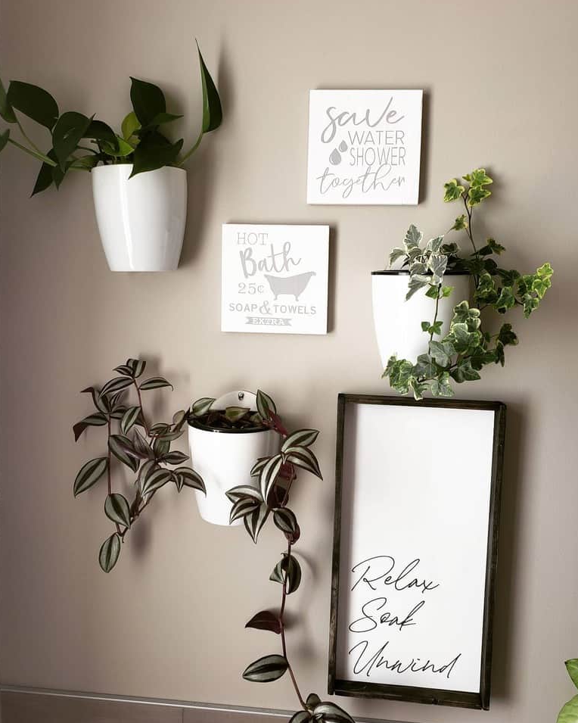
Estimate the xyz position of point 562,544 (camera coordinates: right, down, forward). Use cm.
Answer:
(50, 33, 121)

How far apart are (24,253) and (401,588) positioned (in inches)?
37.6

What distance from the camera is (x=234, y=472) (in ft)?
3.78

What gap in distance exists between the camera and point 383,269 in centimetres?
121

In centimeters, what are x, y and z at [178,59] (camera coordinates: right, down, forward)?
(-20, -55, 123)

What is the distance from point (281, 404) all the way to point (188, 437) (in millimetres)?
182

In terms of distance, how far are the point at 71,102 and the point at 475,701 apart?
1.32 m

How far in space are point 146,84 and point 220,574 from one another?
91 cm

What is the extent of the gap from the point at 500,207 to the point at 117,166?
2.18 feet

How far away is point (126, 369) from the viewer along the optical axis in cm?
122

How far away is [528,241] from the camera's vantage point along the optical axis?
119 cm

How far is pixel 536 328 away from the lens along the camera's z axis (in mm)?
1196

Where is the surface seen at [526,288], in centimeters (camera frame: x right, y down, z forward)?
(37, -12, 106)

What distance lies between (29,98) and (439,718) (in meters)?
1.34

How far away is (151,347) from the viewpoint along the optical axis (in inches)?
50.5

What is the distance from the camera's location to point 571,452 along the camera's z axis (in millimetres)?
1201

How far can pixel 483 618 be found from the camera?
121 cm

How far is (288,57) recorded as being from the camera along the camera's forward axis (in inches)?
47.5
